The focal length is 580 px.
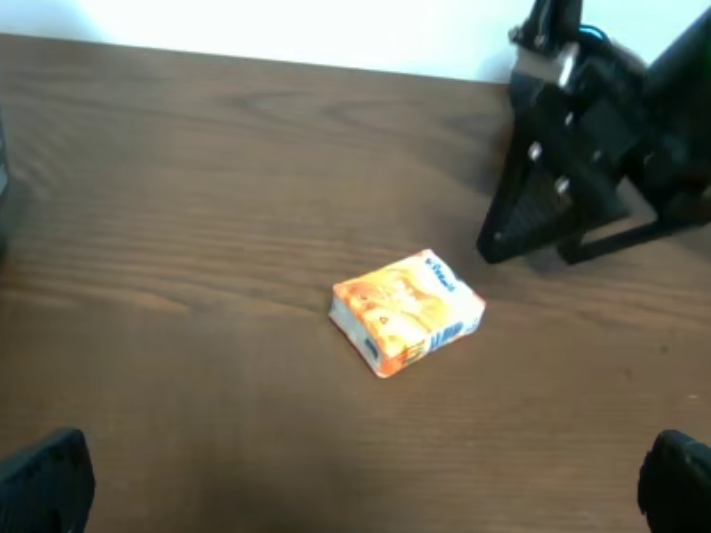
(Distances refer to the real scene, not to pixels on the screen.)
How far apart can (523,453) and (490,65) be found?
42.5 cm

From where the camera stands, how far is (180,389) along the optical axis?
0.952 feet

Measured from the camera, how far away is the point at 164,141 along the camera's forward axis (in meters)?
0.442

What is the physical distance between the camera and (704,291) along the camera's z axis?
1.339 feet

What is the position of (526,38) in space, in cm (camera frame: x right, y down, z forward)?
(9.2, -12.3, 30.8)

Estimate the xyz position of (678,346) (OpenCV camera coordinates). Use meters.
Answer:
(0.206, 0.051, 0.365)

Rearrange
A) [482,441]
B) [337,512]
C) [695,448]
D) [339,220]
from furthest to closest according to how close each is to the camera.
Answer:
[339,220]
[482,441]
[337,512]
[695,448]

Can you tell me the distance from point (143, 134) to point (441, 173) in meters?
0.235

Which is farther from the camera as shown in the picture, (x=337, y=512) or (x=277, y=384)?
(x=277, y=384)

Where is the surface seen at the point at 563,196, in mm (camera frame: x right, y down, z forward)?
(92, -31, 254)

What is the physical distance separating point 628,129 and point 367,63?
0.375 meters

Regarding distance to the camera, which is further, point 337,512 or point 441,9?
point 441,9

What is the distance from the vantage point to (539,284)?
0.388m

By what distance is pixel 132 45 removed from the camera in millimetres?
547

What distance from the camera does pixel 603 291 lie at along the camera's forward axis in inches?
15.48

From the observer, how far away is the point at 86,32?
1.751 ft

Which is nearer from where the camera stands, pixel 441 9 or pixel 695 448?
pixel 695 448

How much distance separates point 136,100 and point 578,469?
423mm

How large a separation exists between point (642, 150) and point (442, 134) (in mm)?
277

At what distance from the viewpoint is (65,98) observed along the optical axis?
1.523ft

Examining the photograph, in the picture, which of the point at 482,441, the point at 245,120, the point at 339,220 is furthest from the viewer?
the point at 245,120

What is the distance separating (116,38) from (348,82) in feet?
0.726

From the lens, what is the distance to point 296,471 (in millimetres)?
268
